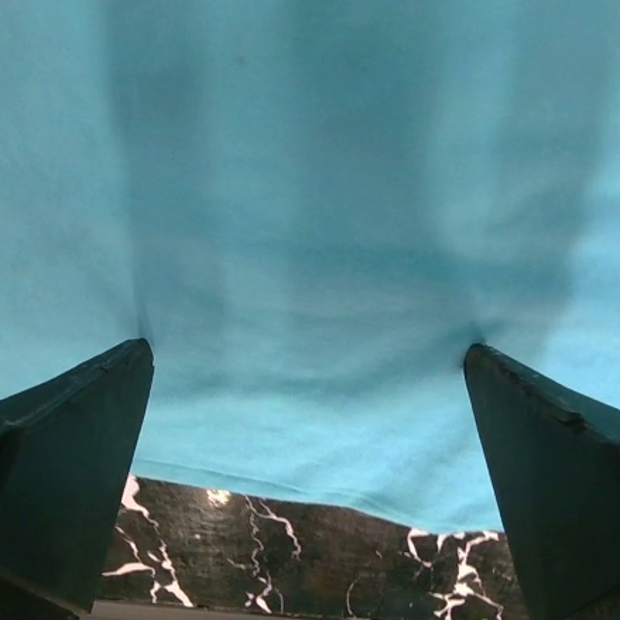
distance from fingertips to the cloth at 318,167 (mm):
52
